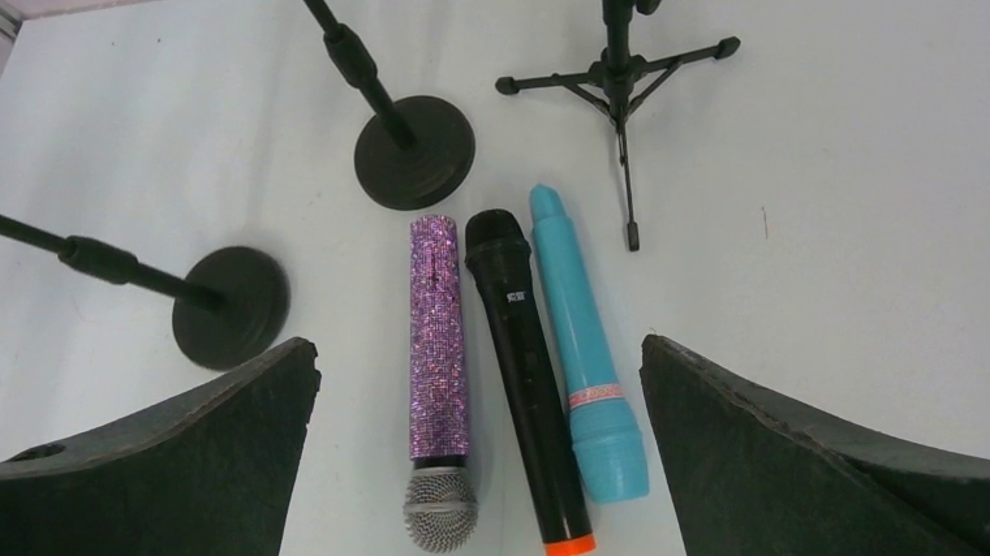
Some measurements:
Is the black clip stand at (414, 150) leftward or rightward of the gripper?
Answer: Left
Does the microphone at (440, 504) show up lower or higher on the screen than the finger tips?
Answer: Lower
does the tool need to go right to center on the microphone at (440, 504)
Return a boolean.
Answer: False
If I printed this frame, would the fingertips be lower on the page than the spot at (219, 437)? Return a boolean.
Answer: False
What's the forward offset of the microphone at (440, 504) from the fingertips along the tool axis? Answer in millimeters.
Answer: Roughly 35 millimeters
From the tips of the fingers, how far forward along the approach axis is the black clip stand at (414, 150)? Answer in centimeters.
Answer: Roughly 31.3 centimeters
